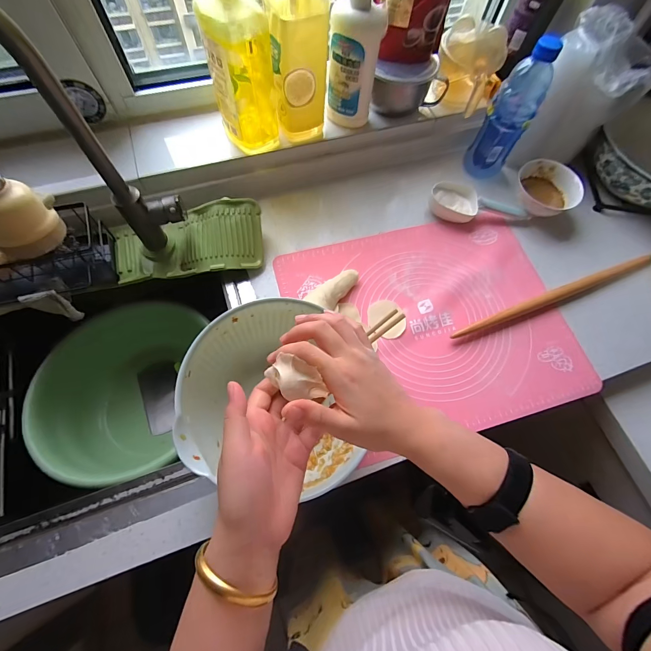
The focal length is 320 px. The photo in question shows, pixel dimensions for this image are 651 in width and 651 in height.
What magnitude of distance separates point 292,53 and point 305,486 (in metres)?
0.619

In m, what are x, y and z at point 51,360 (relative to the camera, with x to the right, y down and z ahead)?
(-0.503, 0.064, 0.597)

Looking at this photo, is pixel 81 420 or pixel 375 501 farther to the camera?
pixel 375 501

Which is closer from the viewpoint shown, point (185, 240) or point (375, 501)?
point (185, 240)

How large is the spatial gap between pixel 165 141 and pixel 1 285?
43.9cm

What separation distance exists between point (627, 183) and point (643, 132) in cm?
32.1

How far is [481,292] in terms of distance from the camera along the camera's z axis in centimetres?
61.8

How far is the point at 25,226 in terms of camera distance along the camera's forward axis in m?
0.266

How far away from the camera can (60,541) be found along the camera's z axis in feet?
1.433

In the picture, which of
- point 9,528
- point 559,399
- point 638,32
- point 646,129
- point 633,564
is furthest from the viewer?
point 646,129

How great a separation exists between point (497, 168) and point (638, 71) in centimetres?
23.9

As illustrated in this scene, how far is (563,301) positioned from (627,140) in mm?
616

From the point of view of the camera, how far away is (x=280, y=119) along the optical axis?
60.5 centimetres

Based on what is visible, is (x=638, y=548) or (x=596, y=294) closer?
(x=638, y=548)

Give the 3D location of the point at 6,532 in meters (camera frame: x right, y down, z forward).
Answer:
(-0.435, 0.282, 0.443)

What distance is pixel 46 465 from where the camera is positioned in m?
0.512

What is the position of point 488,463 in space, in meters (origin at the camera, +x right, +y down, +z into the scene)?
(0.140, 0.119, 0.278)

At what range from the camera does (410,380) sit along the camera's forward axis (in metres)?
0.548

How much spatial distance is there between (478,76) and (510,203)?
25.0 cm

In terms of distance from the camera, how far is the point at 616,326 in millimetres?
614

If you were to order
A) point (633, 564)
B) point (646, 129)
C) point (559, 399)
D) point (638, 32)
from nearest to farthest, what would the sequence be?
1. point (633, 564)
2. point (559, 399)
3. point (638, 32)
4. point (646, 129)

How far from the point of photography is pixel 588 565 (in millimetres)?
254

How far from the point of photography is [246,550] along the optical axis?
0.233 metres
